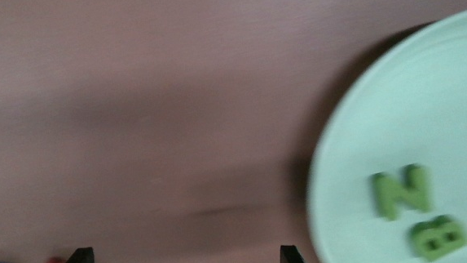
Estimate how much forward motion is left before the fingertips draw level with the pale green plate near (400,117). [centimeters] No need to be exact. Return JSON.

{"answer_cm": 3}

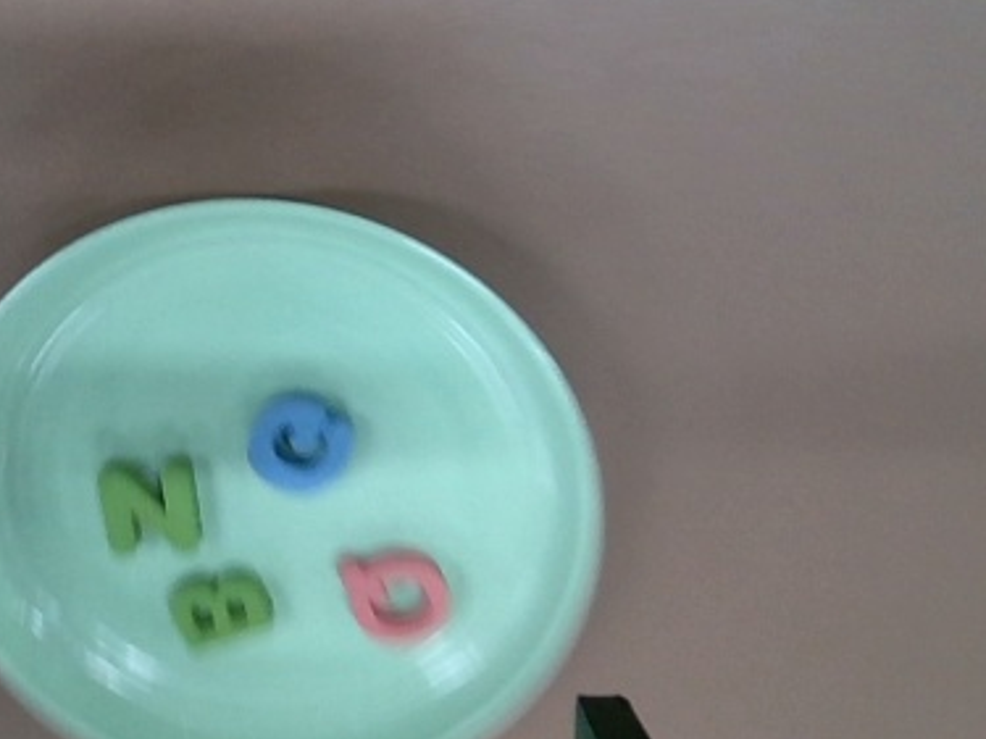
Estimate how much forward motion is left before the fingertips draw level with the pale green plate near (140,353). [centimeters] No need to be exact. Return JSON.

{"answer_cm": 15}

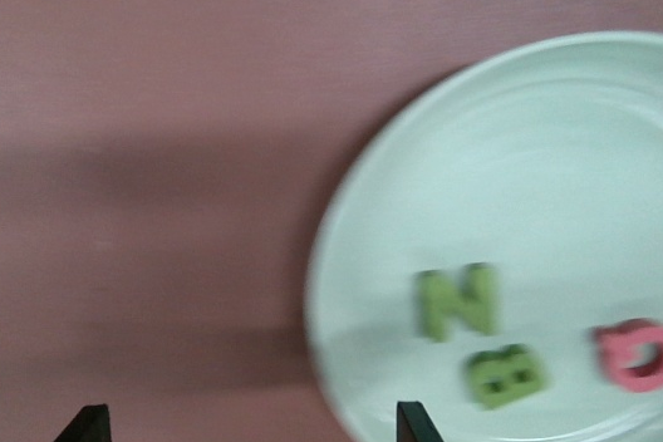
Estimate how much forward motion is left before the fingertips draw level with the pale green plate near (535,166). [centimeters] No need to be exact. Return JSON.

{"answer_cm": 4}

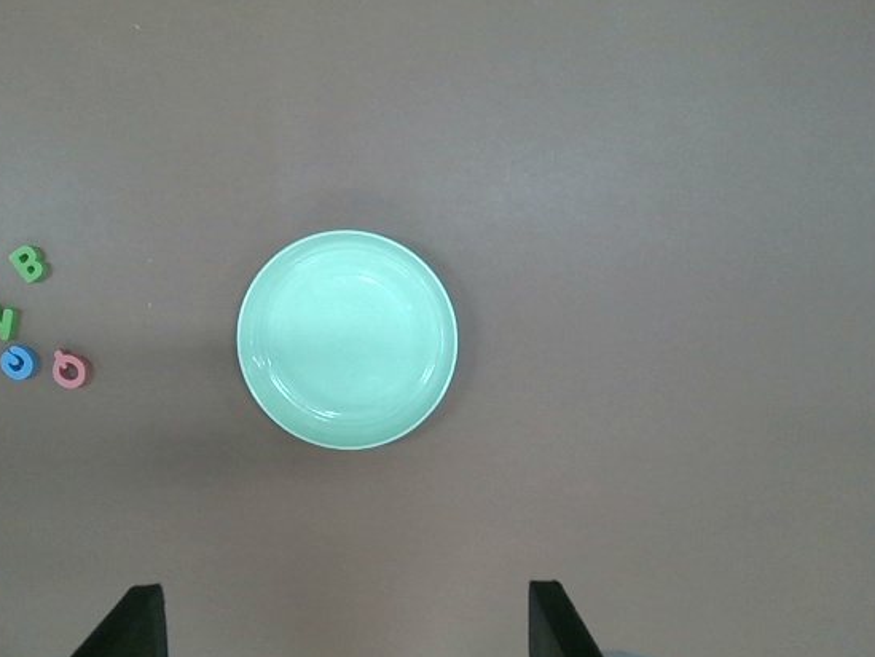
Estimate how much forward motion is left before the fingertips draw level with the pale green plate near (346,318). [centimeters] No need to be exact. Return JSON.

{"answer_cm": 42}

